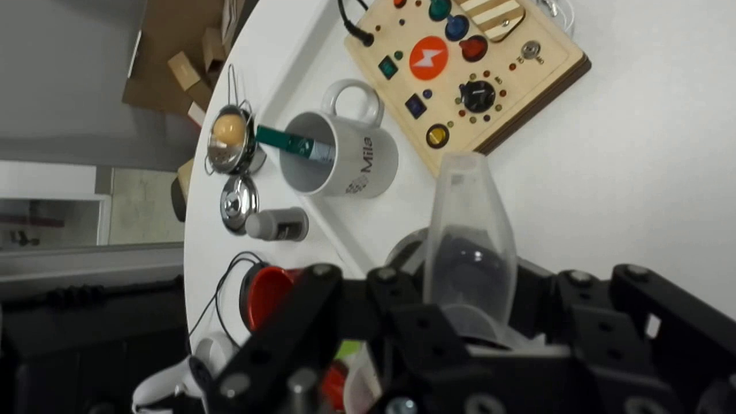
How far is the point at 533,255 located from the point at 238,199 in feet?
1.440

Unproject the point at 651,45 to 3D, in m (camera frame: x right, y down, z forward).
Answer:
(0.209, -0.119, 0.312)

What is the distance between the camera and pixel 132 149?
0.972 m

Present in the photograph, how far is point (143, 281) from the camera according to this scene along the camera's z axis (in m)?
1.174

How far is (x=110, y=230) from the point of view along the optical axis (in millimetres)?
3123

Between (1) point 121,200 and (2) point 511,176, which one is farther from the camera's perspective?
(1) point 121,200

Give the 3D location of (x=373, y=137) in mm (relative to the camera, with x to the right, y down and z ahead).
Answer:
(6, -70, 425)

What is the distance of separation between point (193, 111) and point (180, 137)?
0.079m

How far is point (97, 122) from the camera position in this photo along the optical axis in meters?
0.935

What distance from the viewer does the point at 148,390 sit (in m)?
0.566

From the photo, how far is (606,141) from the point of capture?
0.329 m

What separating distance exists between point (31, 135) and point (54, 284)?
39.4 cm

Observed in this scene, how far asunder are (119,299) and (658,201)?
1115mm

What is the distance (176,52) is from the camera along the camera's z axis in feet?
3.120

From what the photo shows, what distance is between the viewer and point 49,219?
3253mm

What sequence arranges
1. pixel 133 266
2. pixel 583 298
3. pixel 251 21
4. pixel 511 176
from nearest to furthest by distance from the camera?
1. pixel 583 298
2. pixel 511 176
3. pixel 251 21
4. pixel 133 266

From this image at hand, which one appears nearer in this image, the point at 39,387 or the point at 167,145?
the point at 39,387

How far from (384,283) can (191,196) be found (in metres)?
0.694

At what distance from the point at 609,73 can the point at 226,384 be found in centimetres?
35.5

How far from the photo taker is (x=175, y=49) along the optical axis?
3.102ft

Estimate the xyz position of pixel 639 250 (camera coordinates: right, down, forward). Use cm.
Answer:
(20.1, 3.2, 31.3)

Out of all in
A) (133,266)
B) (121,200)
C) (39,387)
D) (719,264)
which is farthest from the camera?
(121,200)

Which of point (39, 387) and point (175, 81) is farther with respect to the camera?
point (175, 81)
